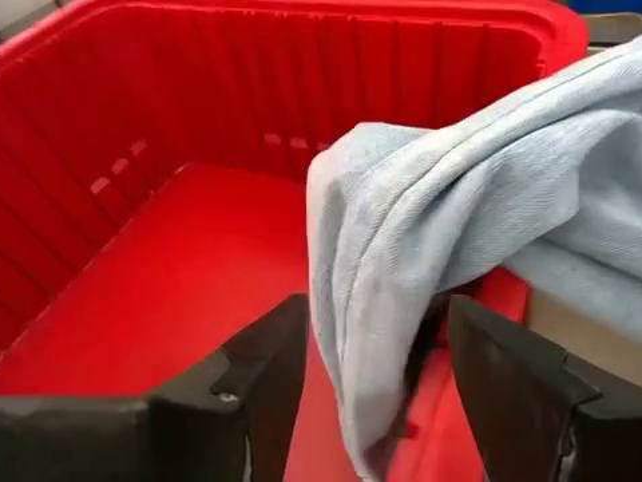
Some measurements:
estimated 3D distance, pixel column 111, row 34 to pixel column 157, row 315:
0.28m
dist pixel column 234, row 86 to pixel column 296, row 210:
0.14m
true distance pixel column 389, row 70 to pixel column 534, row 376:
0.32m
